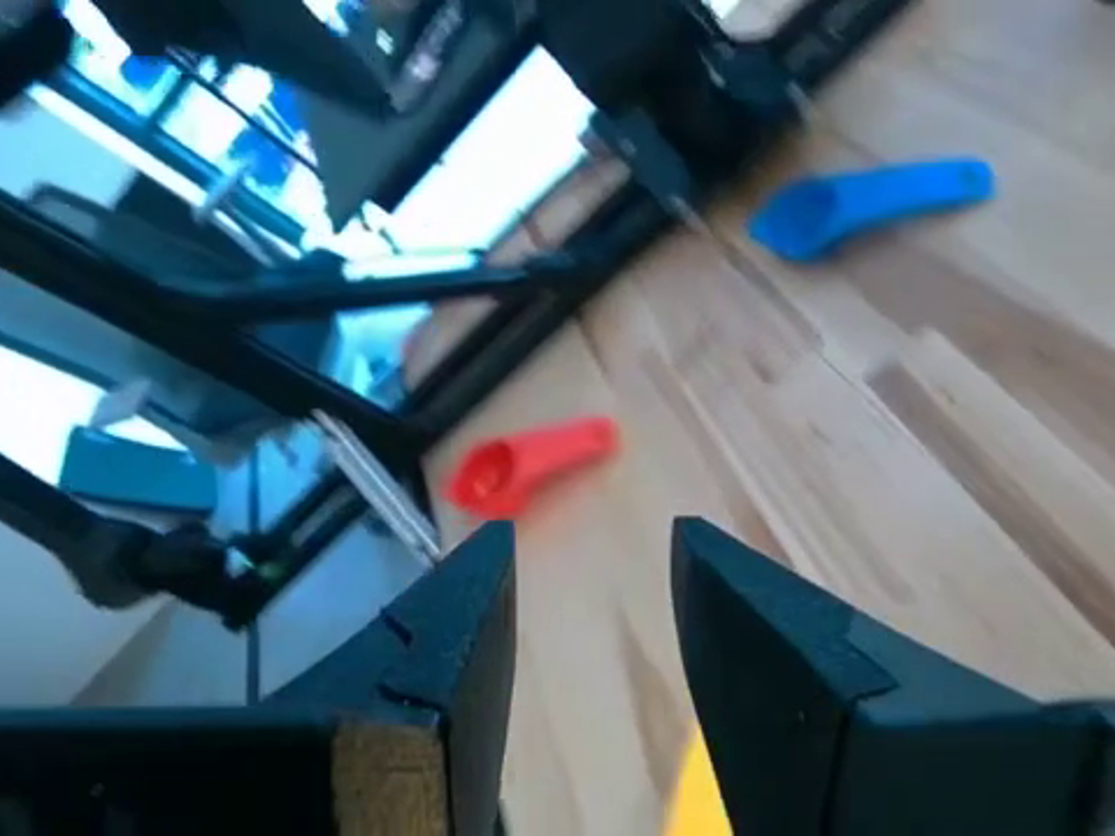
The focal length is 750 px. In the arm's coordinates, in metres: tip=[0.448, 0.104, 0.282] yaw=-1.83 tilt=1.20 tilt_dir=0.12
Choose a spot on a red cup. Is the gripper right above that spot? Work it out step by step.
Red cup: at (512, 463)
Going straight down, the gripper lands: below the image
Gap right in the image ~ -0.260 m
Gap up in the image ~ 0.274 m
Image right, in the arm's axes = (cos(yaw), sin(yaw)) = (cos(-1.83), sin(-1.83)) = (-0.256, -0.967)
Image up, in the arm's axes = (-sin(yaw), cos(yaw)) = (0.967, -0.256)
Move = gap right * image right + gap up * image up = -0.260 * (-0.256, -0.967) + 0.274 * (0.967, -0.256) = (0.332, 0.181) m
New position = tip + move = (0.448, 0.104) + (0.332, 0.181) = (0.780, 0.285) m
Length of the move = sqrt(0.332**2 + 0.181**2) = 0.378 m
Lined up (within 0.02 m)? 0.378 >= 0.02, so no
